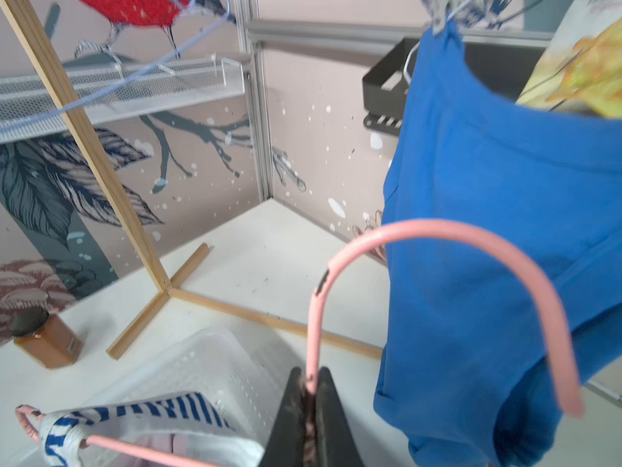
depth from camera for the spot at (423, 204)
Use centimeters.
26.6
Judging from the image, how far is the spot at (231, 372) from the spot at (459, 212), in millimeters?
348
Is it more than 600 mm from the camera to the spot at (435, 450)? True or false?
False
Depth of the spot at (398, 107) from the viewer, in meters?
0.322
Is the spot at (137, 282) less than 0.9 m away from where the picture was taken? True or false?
True
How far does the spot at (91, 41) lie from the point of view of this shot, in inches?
17.4
